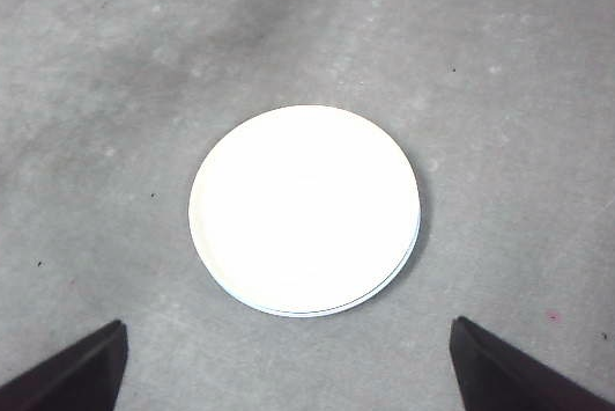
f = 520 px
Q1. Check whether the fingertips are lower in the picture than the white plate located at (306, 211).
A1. Yes.

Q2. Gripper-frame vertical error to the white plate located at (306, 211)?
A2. Down: 10.4 centimeters.

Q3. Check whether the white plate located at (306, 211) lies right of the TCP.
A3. Yes.

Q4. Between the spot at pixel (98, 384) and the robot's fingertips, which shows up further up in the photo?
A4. The robot's fingertips.

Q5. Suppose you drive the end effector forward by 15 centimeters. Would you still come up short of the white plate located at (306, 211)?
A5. Yes.

